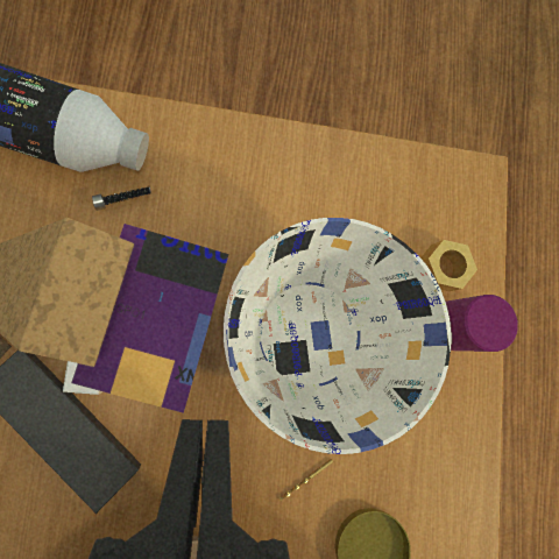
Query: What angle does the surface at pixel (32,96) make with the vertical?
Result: 85 deg
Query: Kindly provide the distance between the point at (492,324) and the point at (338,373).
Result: 120 mm
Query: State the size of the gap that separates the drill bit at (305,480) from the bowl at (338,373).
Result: 52 mm
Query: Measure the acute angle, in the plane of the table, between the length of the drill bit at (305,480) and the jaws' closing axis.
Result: 34 deg
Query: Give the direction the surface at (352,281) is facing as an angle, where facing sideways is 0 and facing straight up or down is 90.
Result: 30 deg
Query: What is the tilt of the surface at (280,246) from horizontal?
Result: 74 deg
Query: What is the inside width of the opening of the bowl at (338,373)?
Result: 149 mm
